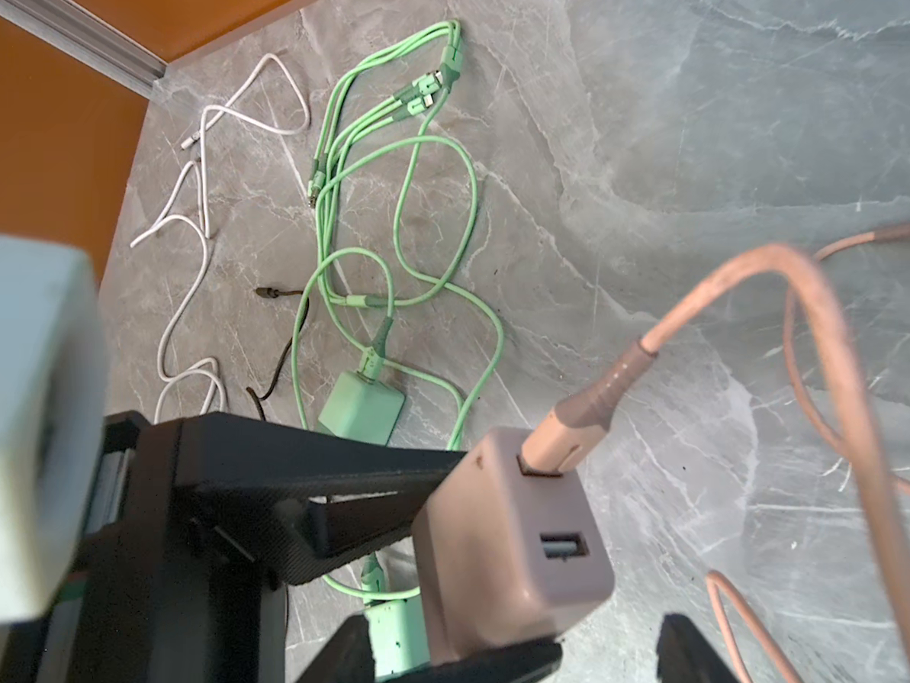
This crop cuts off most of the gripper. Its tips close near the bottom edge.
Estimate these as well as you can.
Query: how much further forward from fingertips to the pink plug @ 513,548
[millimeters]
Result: 14 mm
